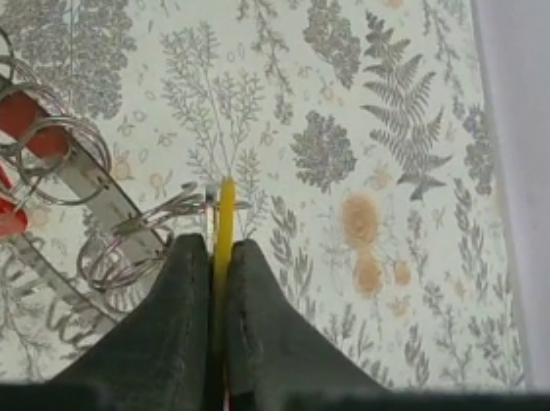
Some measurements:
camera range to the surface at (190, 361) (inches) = 3.5
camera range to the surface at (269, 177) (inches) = 20.7
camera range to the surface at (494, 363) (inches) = 26.1
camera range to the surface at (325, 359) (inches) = 3.5
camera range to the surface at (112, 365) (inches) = 3.3
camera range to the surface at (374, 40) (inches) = 24.2
